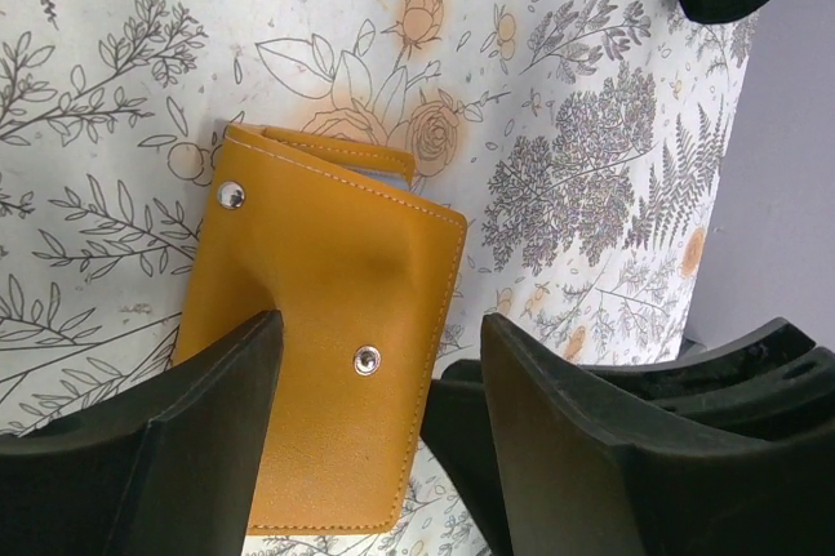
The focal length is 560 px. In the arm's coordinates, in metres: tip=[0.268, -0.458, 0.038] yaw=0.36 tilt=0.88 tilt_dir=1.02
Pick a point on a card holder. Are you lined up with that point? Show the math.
Card holder: pixel (331, 247)
Spot straight below the gripper: (356, 309)
Offset right in the image: about -0.005 m
Offset up in the image: about 0.019 m
Image right, in the arm's axes = (cos(yaw), sin(yaw)) = (cos(0.36), sin(0.36)) = (0.936, 0.352)
Image up, in the arm's axes = (-sin(yaw), cos(yaw)) = (-0.352, 0.936)
Move = offset right * image right + offset up * image up = -0.005 * (0.936, 0.352) + 0.019 * (-0.352, 0.936) = (-0.011, 0.016) m
Target = tip + move = (0.268, -0.458) + (-0.011, 0.016) = (0.257, -0.442) m
Length of the move = sqrt((-0.011)^2 + 0.016^2) = 0.019 m
Lined up (within 0.02 m)? 0.019 < 0.02, so yes
